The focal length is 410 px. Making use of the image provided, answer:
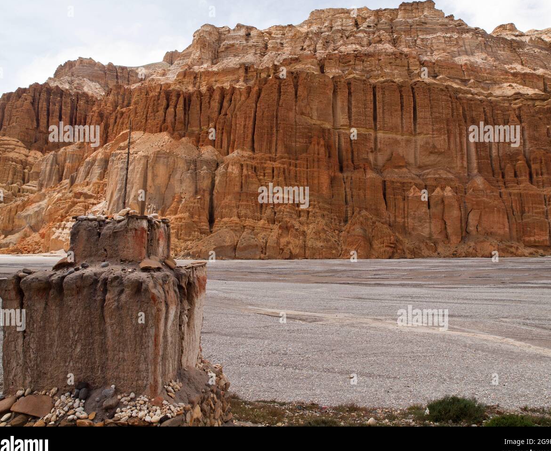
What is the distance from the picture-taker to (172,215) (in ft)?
198

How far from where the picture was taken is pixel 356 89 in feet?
241

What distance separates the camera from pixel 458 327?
12.8 meters

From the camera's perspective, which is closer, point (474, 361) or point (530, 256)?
point (474, 361)

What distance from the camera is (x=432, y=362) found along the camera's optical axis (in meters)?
9.01

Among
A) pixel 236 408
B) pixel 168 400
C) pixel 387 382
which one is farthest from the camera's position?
pixel 387 382

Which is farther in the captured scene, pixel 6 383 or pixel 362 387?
pixel 362 387

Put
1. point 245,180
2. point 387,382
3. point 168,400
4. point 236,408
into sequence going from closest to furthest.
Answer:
point 168,400 → point 236,408 → point 387,382 → point 245,180

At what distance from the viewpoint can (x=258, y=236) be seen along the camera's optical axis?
59.1 meters

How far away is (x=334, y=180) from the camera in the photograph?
67.6 meters

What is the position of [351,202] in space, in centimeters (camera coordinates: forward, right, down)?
(6739, 1257, -377)

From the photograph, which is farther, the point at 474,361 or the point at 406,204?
the point at 406,204

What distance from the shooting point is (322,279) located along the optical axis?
2977 cm

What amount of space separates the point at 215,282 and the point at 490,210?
59327mm

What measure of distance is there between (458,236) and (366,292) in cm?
5315

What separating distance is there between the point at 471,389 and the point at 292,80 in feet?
227

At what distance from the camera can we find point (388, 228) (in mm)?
66170

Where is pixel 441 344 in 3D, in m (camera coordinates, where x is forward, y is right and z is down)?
(10.57, 4.31, 3.10)

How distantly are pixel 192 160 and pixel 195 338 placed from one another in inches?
2421

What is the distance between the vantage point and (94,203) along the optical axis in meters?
67.9

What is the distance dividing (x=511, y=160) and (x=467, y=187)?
11.4 metres

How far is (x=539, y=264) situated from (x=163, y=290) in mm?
52910

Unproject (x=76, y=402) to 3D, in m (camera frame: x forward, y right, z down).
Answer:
(4.44, -2.13, 1.89)
